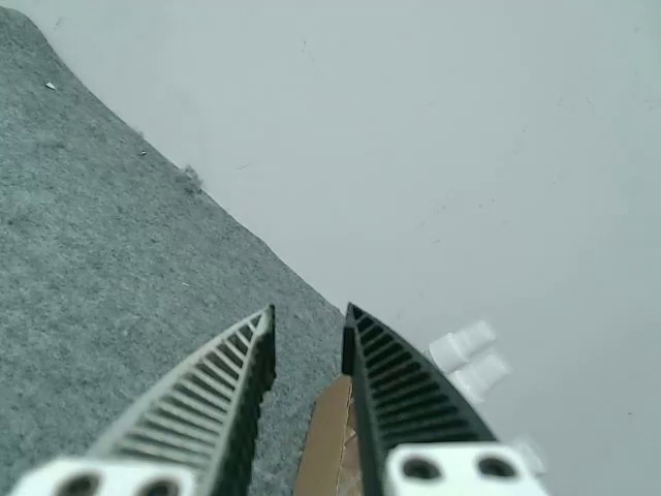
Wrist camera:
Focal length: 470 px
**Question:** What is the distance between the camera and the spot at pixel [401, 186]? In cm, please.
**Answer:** 45.1 centimeters.

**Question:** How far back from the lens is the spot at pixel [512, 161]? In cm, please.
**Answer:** 42.3 centimeters.

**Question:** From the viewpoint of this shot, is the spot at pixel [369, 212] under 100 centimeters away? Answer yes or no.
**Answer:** Yes.

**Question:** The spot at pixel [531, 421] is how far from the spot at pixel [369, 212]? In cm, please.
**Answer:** 30.1 centimeters.

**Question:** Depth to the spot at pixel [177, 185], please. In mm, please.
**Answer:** 433 millimeters.

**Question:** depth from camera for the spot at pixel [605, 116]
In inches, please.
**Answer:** 15.7 inches.

